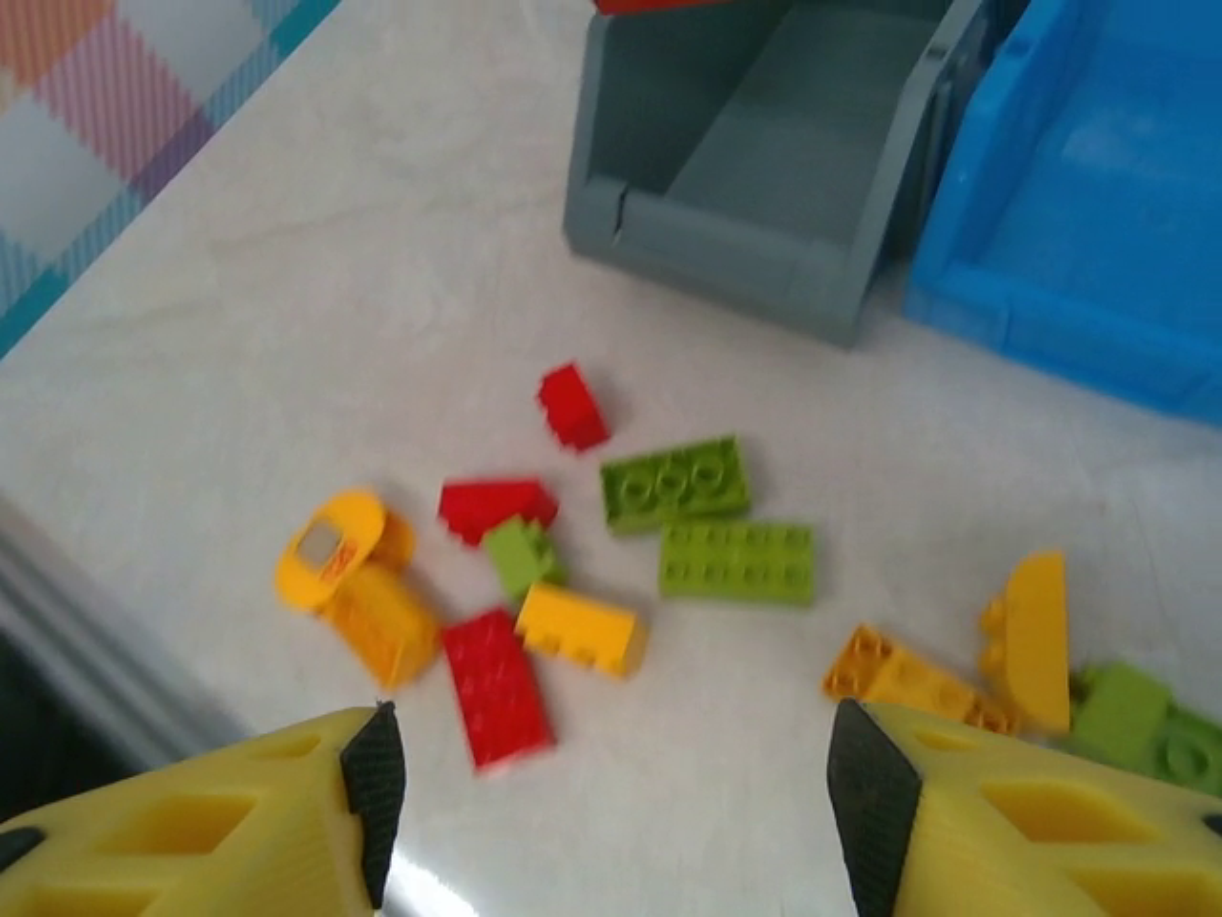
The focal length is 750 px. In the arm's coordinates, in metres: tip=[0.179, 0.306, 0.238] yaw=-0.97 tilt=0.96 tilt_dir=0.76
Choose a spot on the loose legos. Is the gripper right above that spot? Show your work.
Loose legos: at (673, 484)
Where the gripper would land: (742, 815)
Offset right in the picture ≈ -0.017 m
Offset up in the picture ≈ 0.134 m
Picture right, in the arm's axes = (cos(yaw), sin(yaw)) = (cos(-0.97), sin(-0.97)) = (0.565, -0.825)
Picture up, in the arm's axes = (-sin(yaw), cos(yaw)) = (0.825, 0.565)
Move = offset right × picture right + offset up × picture up = -0.017 × (0.565, -0.825) + 0.134 × (0.825, 0.565) = (0.101, 0.090) m
New position = tip + move = (0.179, 0.306) + (0.101, 0.090) = (0.280, 0.396) m
Distance to move = √(0.101² + 0.090²) = 0.135 m
Lined up (within 0.02 m)? 0.135 ≥ 0.02, so no
